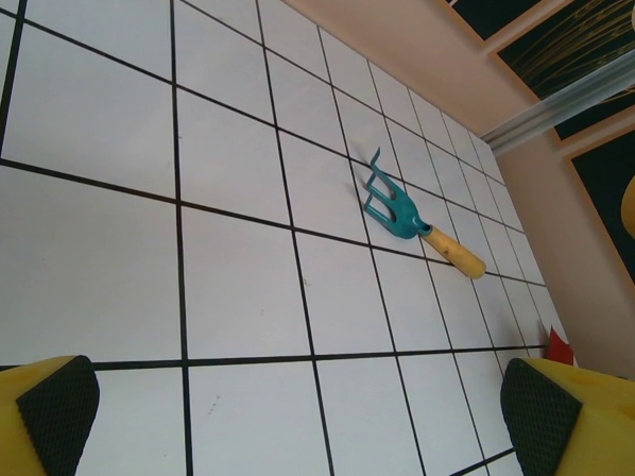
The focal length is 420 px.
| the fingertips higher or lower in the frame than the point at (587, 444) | higher |
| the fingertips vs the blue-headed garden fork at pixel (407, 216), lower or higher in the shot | lower |
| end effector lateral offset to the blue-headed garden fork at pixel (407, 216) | 12.0 centimetres right |
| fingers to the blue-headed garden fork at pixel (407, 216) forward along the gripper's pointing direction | 34.3 centimetres |
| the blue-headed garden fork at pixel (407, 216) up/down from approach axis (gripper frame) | 12.3 centimetres down |
